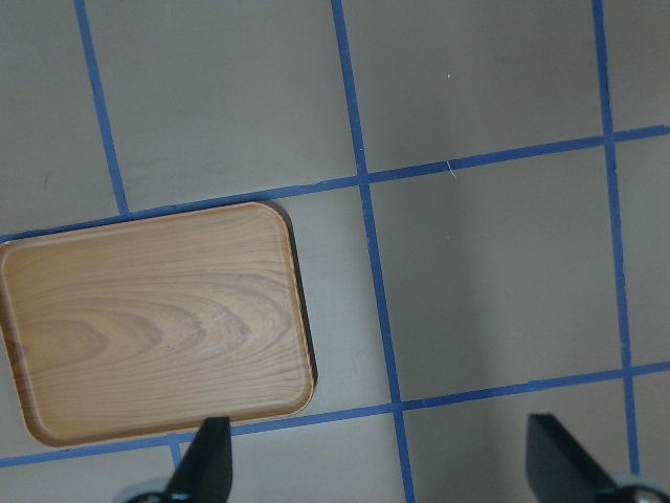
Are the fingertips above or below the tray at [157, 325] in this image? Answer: below
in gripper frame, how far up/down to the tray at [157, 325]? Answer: down: 5.2cm
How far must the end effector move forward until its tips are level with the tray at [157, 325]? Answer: ~33.5cm
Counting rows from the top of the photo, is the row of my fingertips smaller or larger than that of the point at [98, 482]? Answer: smaller
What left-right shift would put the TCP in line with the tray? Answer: left: 19.8cm
